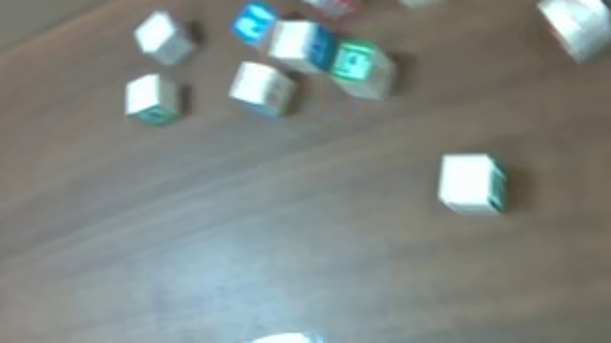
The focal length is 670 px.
Of the two ends of the x-interval covering the green-lettered cube @ x=362, y=70 and the ball cube @ x=262, y=88, which, left or right, is set by the ball cube @ x=262, y=88? Answer: Left.
Would pushing the ball cube @ x=262, y=88 toward the green-lettered cube @ x=362, y=70 send it rightward in this image? Answer: Yes.
